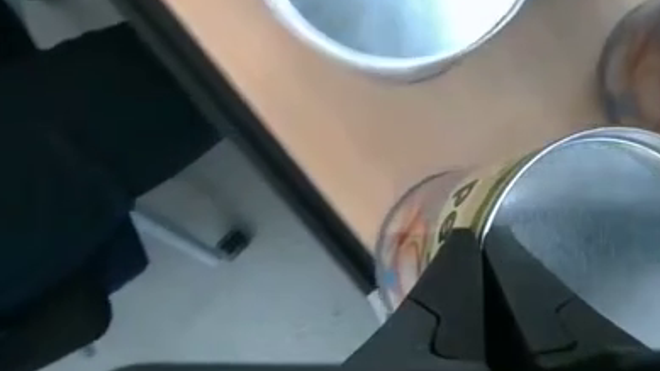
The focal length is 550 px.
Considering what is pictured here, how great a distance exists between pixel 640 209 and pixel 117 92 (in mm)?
548

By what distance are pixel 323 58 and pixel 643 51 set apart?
0.119 meters

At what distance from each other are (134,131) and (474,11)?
0.530 metres

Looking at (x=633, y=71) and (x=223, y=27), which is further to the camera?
(x=223, y=27)

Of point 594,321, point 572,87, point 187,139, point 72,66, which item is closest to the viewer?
point 594,321

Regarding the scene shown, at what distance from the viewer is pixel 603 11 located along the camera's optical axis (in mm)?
202

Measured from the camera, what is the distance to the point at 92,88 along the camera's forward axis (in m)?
0.573

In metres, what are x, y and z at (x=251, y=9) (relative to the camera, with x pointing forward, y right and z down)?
(0.223, -0.030, -0.070)

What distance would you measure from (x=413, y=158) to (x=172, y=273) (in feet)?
2.990

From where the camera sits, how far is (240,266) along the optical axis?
104.6 cm

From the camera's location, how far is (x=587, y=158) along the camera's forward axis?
11.5 centimetres

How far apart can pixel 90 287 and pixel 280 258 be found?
400mm

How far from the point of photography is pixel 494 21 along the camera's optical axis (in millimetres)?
118

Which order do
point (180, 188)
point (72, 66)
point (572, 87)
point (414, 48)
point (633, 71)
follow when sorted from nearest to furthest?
point (414, 48) < point (633, 71) < point (572, 87) < point (72, 66) < point (180, 188)

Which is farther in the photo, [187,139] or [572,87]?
[187,139]

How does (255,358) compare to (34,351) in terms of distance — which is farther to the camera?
(255,358)

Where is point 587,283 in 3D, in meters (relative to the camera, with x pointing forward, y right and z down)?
(0.116, 0.057, 0.022)

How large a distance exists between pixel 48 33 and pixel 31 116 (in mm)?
460

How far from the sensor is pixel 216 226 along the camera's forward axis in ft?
3.417

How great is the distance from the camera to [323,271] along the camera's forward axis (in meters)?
1.021

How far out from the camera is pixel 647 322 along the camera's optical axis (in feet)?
0.380

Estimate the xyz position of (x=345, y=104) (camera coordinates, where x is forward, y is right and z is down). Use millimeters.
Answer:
(224, 7, -33)

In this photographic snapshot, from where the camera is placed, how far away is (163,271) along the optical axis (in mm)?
1062
